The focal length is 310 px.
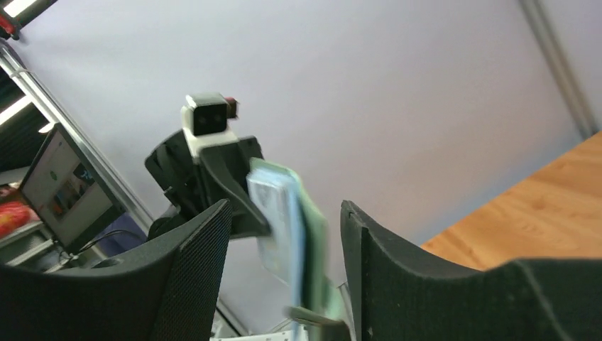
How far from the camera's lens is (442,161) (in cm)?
75.9

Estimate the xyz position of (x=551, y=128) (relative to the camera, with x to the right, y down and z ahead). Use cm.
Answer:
(63.2, -9.9, 75.5)

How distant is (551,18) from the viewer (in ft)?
2.270

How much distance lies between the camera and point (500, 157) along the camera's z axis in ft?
2.501

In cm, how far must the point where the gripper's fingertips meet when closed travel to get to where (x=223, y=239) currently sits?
3.3

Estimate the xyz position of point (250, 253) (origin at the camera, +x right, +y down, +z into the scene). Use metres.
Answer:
(-0.120, 0.216, 0.775)

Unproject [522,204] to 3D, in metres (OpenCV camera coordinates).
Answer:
(0.498, 0.079, 0.672)

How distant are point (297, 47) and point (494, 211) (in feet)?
1.945

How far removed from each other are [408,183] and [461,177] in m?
0.135

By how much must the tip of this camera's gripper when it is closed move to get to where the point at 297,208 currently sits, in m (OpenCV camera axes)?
(0.005, 0.011, 0.089)

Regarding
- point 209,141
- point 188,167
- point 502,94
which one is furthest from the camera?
point 502,94

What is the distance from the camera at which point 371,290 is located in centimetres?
8.8

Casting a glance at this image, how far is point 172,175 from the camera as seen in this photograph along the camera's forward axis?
1.252 feet

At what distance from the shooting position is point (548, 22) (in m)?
0.698

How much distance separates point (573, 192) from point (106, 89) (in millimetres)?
1023

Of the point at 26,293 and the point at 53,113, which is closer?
the point at 26,293

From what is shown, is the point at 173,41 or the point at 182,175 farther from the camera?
the point at 173,41

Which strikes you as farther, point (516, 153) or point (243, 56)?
point (516, 153)

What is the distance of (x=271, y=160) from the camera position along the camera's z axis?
739 millimetres

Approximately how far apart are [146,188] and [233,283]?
32.1cm

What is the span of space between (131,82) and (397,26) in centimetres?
62.2

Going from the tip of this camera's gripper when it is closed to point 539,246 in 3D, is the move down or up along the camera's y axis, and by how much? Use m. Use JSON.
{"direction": "down", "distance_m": 0.124}

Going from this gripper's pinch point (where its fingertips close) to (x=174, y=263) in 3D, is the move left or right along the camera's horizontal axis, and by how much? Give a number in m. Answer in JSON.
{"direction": "left", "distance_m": 0.027}

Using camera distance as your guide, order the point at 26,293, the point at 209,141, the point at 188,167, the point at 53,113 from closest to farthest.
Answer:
the point at 26,293
the point at 209,141
the point at 188,167
the point at 53,113

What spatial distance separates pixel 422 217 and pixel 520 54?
1.493 ft

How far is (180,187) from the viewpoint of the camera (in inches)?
15.32

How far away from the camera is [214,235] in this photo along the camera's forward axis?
0.383ft
